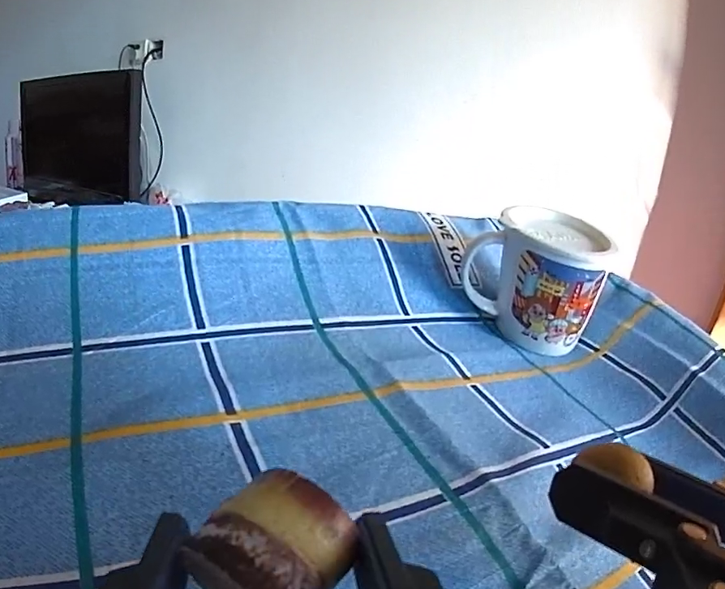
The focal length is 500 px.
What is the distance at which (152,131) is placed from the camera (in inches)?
58.68

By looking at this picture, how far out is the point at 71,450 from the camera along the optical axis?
0.603ft

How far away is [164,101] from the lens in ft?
4.811

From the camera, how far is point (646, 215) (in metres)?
0.939

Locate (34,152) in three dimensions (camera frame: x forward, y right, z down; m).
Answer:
(1.600, -1.235, -0.636)

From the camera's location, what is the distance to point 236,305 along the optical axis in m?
0.318

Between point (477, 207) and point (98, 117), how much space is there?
1173mm

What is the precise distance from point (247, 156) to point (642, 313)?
1.216 m

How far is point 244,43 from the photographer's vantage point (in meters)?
1.276

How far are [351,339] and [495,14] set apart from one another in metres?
0.983

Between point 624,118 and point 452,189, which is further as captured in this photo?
point 452,189

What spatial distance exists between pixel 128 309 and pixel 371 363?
155 millimetres

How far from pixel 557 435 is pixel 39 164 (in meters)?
1.994

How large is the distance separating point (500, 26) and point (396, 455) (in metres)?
1.058

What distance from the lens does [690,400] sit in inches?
12.37

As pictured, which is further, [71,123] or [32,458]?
[71,123]

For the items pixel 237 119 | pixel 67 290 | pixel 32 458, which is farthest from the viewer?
pixel 237 119

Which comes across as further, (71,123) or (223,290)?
(71,123)

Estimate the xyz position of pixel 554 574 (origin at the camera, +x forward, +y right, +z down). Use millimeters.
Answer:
(171, 85, 108)

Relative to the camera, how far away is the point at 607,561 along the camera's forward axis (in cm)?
18.6

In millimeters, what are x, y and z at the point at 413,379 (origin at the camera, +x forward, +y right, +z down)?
(293, 31, 50)

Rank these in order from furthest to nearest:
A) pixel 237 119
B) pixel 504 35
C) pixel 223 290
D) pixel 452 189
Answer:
pixel 237 119 → pixel 452 189 → pixel 504 35 → pixel 223 290

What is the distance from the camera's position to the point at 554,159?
101.1 centimetres
